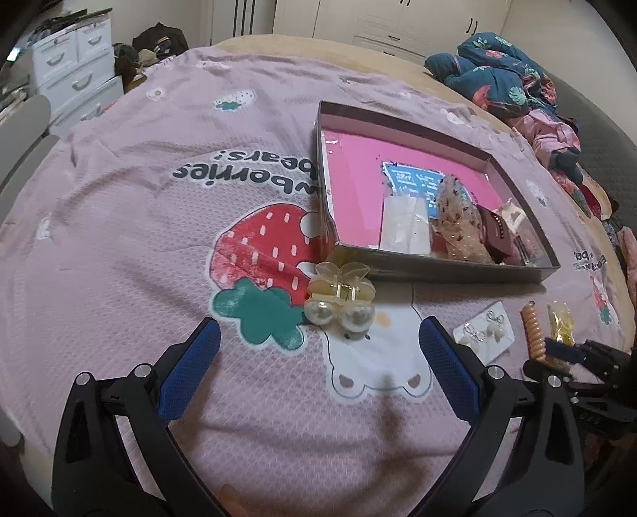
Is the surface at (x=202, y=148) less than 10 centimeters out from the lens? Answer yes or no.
No.

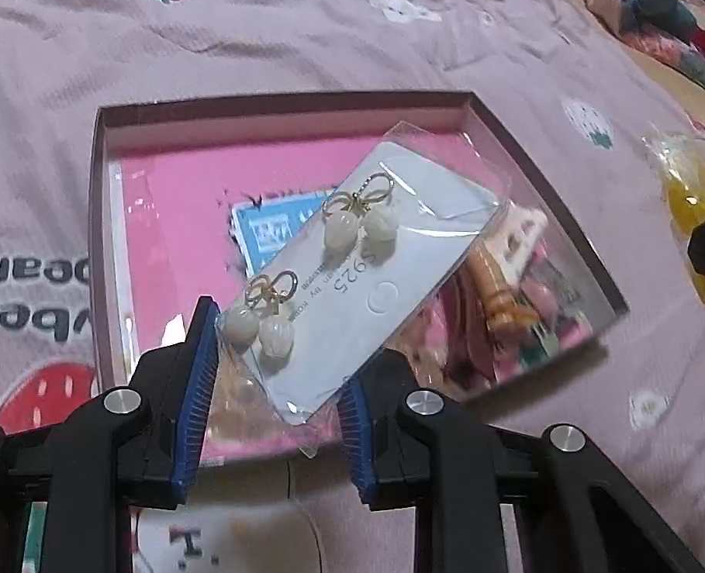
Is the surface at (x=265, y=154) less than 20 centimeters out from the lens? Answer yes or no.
No.

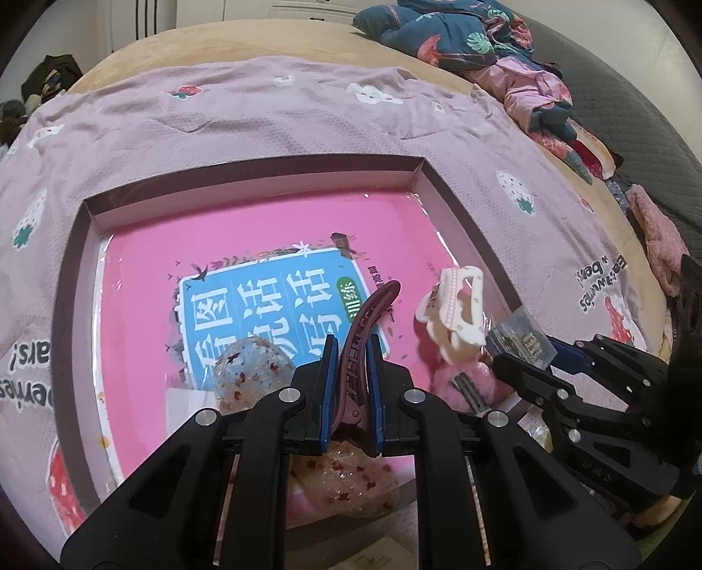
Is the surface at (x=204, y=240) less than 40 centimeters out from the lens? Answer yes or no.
Yes.

